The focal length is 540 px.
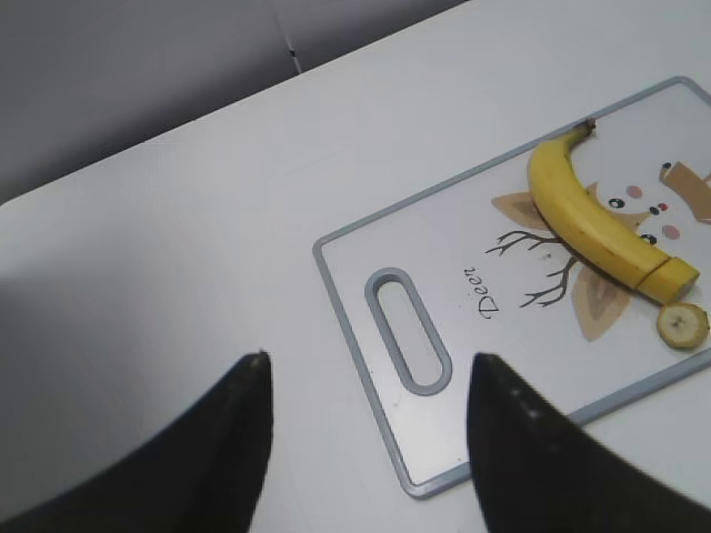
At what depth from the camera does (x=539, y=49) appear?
52.5 centimetres

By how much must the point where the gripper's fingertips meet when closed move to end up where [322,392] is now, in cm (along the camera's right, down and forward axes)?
(-2.7, 7.5, 28.5)

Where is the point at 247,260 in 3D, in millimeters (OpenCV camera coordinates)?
(-96, 11, 483)

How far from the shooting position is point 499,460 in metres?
0.096

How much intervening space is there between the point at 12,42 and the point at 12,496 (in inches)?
15.18

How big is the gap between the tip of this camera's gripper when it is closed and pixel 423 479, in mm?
263

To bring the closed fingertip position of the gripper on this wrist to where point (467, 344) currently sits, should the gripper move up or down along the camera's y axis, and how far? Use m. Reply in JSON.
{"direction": "down", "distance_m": 0.037}

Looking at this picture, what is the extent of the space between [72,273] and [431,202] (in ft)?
1.132

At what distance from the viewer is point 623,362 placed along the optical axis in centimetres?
36.1

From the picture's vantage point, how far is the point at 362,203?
48.3 centimetres

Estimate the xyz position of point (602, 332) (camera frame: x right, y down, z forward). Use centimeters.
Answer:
(16.8, 5.7, 37.4)

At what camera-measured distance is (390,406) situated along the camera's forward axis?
381 millimetres

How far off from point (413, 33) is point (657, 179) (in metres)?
0.289

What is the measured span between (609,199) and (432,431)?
22.2cm

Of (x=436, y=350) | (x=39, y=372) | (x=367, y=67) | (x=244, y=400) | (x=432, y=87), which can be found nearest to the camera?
(x=244, y=400)

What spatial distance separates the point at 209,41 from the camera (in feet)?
1.828

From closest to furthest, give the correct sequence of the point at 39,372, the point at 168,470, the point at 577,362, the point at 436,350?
the point at 168,470 < the point at 577,362 < the point at 436,350 < the point at 39,372

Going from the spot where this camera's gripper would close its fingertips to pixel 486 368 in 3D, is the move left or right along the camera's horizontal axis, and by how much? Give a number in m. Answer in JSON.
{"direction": "right", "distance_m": 0.024}

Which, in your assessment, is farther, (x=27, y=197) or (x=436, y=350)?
(x=27, y=197)

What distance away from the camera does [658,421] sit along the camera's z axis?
1.132 feet

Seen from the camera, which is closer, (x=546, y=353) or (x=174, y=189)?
(x=546, y=353)

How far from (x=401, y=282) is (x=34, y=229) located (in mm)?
393

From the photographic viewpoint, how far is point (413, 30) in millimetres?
582

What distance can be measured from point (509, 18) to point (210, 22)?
0.979ft

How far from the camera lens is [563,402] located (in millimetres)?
357

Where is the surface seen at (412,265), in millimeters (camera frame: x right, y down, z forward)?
(45, 14, 434)

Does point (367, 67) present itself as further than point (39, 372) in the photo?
Yes
